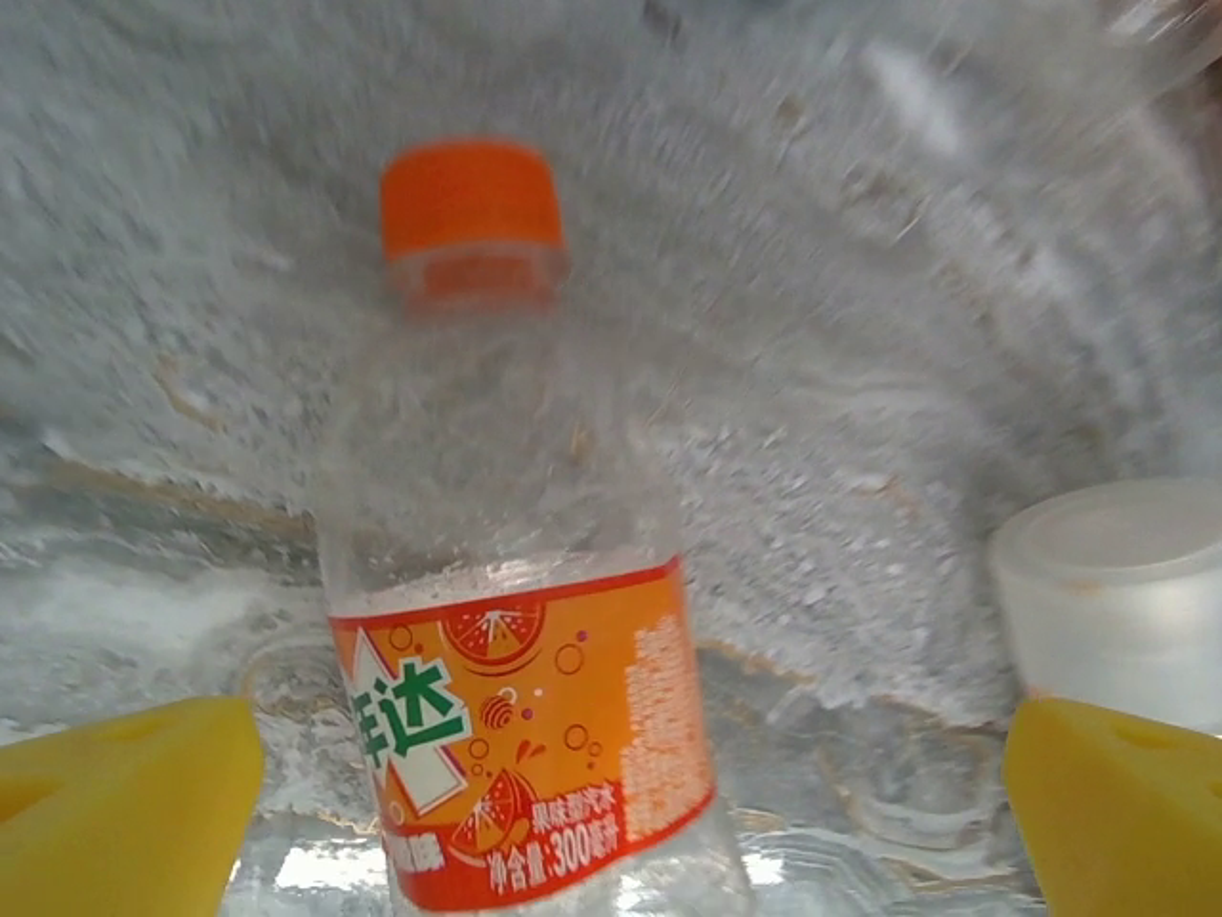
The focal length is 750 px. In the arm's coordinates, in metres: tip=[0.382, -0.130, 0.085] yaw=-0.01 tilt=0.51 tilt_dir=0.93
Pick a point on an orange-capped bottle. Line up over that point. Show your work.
Orange-capped bottle: at (518, 709)
Spot straight below the gripper: (599, 703)
Offset right in the image ≈ -0.011 m
Offset up in the image ≈ 0.000 m
Image right, in the arm's axes = (cos(yaw), sin(yaw)) = (cos(-0.01), sin(-0.01)) = (1.000, -0.010)
Image up, in the arm's axes = (-sin(yaw), cos(yaw)) = (0.010, 1.000)
Move = offset right × image right + offset up × image up = -0.011 × (1.000, -0.010) + 0.000 × (0.010, 1.000) = (-0.011, 0.000) m
Goal = tip + move = (0.382, -0.130) + (-0.011, 0.000) = (0.371, -0.130) m
Length of the move = √((-0.011)² + 0.000²) = 0.011 m
Lined up already (within 0.02 m)? 0.011 < 0.02, so yes
